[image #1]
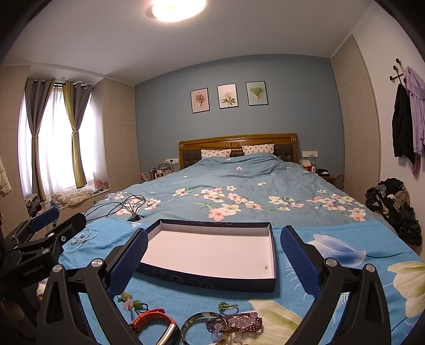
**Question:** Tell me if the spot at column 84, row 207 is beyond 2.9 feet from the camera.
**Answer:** yes

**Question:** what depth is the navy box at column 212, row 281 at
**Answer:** About 0.7 feet.

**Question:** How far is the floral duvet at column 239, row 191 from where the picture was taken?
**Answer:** Roughly 3.3 feet.

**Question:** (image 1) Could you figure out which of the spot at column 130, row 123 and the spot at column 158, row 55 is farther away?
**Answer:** Farther: the spot at column 130, row 123

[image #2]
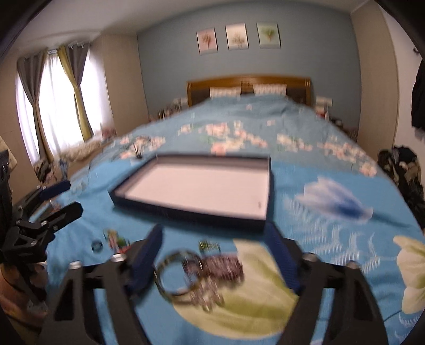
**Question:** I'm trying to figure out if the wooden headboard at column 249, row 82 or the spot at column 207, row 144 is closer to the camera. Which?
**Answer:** It looks like the spot at column 207, row 144 is nearer.

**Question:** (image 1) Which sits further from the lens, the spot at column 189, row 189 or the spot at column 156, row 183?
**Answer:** Probably the spot at column 156, row 183.

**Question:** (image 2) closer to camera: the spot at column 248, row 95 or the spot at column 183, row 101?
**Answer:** That would be the spot at column 248, row 95.

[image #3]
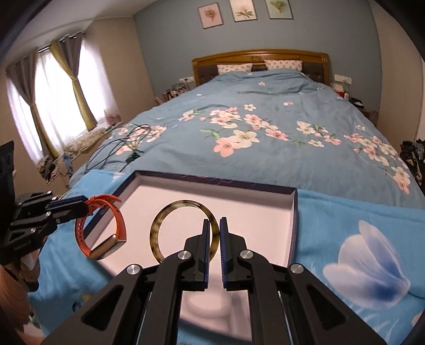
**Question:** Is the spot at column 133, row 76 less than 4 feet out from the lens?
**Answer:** no

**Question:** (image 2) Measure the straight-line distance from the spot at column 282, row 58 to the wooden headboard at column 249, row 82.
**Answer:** Around 2.0 feet.

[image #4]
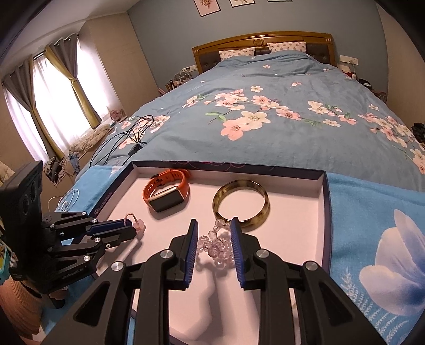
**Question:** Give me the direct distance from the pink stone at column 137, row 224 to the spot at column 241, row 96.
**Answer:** Close to 2.0 feet.

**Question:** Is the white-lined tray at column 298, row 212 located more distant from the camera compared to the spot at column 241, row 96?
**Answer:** no

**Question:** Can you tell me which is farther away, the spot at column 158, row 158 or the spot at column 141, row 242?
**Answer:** It's the spot at column 158, row 158.

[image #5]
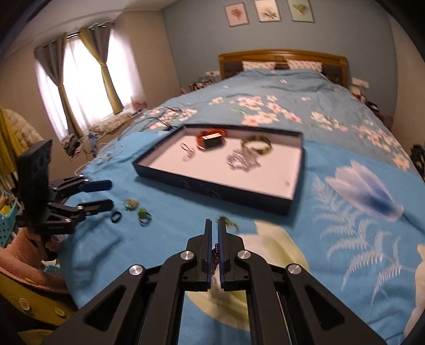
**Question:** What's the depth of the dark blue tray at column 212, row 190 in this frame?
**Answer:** 0.7 feet.

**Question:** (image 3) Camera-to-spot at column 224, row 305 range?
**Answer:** About 0.4 feet from the camera.

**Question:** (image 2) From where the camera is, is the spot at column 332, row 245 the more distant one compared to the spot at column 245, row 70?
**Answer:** no

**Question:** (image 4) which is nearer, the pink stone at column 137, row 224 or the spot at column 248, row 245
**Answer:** Closer: the spot at column 248, row 245

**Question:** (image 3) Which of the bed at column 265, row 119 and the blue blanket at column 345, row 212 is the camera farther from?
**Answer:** That's the bed.

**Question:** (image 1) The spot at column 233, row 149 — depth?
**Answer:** Looks like 7.4 feet.

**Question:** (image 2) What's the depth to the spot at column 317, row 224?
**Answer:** Approximately 0.7 feet.

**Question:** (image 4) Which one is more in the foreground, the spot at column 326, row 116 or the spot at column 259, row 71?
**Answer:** I'd say the spot at column 326, row 116.

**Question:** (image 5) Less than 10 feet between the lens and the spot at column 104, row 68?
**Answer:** yes

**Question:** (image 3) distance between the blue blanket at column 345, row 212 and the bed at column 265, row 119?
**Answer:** Just about 1.9 feet.

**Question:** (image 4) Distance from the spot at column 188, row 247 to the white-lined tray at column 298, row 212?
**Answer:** That's roughly 0.4 feet.

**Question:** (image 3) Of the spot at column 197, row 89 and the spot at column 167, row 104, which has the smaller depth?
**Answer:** Going with the spot at column 167, row 104.

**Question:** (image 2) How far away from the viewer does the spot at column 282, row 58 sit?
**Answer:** Maybe 5.1 feet.

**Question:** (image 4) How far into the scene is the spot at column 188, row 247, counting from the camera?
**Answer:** The camera is 0.3 feet from the spot at column 188, row 247.

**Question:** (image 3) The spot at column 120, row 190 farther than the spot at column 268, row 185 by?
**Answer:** That's about 0.2 feet.

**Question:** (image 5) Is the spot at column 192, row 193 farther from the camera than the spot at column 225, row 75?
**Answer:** no

